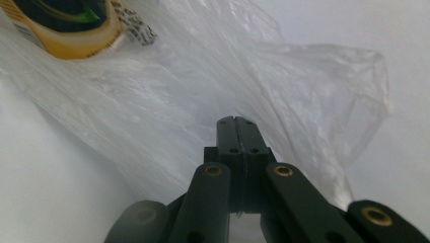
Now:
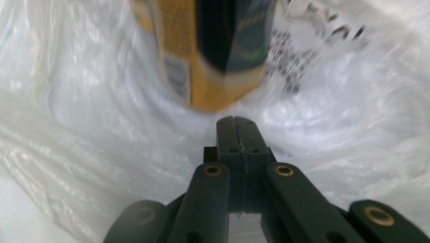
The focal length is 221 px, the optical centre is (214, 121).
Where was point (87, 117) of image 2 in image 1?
out of view
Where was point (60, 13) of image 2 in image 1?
out of view
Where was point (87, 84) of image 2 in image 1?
out of view
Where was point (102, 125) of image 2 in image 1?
out of view
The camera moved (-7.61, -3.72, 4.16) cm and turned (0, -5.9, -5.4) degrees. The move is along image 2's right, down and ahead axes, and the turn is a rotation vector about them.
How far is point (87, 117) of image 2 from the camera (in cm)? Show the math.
Same point in image 1: out of view, so can't triangulate
Depth ≈ 12.6 cm
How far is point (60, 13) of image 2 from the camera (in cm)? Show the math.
Same point in image 1: out of view, so can't triangulate
Depth ≈ 16.0 cm
